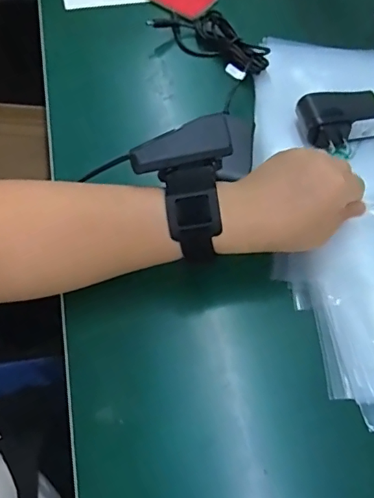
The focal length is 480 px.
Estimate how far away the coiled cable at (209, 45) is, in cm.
48.1
